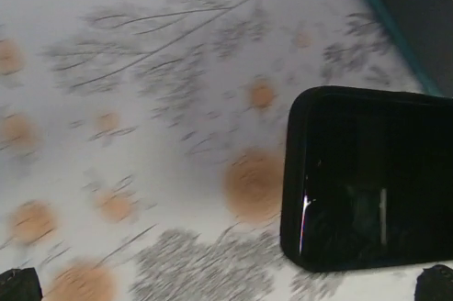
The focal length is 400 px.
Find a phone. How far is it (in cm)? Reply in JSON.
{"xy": [418, 168], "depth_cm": 17.2}
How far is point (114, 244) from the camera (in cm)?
19.2
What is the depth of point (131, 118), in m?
0.20
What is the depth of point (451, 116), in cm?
17.8
